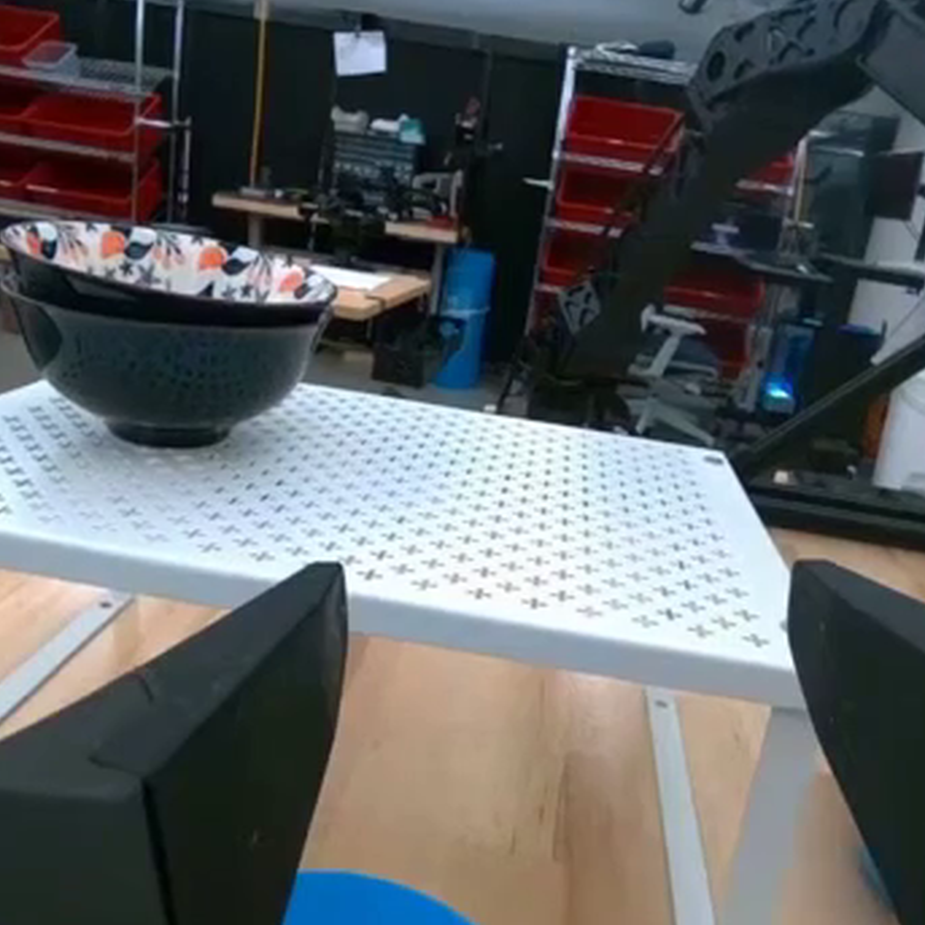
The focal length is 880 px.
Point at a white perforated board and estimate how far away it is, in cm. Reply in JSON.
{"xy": [540, 543], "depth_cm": 29.1}
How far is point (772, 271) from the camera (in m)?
3.352
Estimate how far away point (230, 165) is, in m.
3.548
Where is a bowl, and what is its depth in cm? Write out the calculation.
Position in the image: (171, 378)
Opposite edges: (36, 363), (289, 389)
Apparent size = √((289 − 36)² + (389 − 363)²) = 254 px
Physical size ≈ 8.8 cm
Distance from the camera = focal length × physical size / apparent size = 880 × 8.8 / 254 = 30.5 cm
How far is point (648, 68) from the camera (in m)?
3.397
